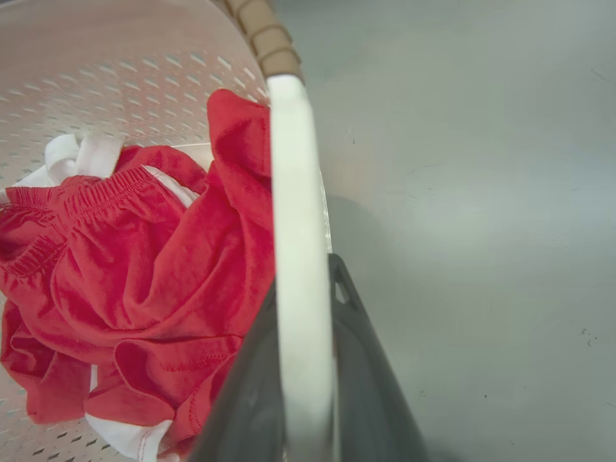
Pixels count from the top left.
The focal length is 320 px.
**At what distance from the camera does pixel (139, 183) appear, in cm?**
18.5 cm

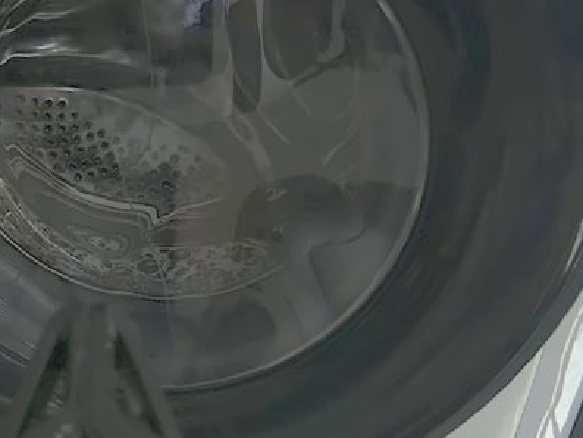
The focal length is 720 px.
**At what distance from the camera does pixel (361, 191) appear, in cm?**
42.1 cm

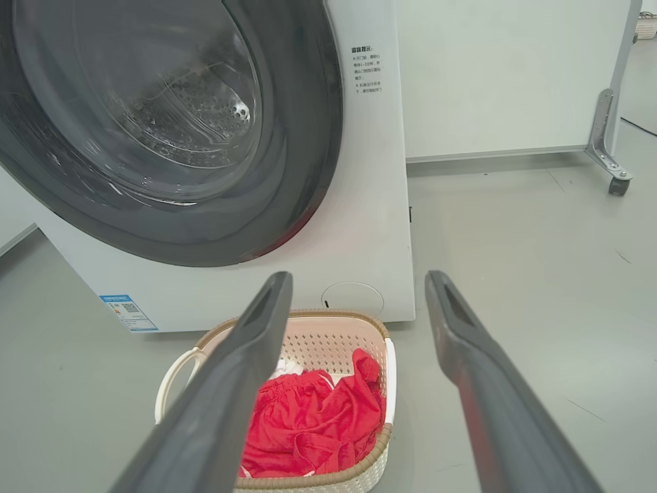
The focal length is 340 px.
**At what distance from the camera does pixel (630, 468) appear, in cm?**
35.1 cm

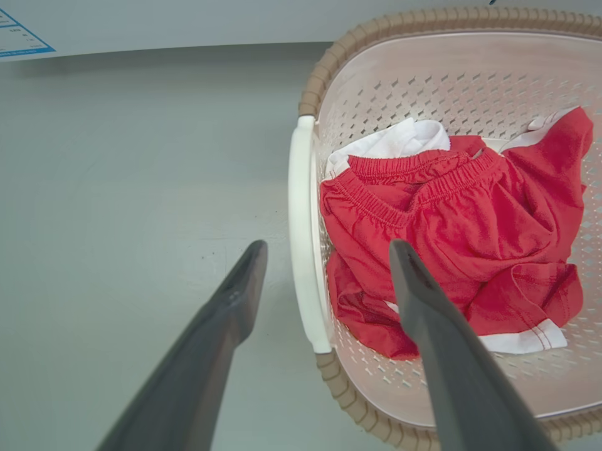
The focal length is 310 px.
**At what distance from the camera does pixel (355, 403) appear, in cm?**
14.1 cm

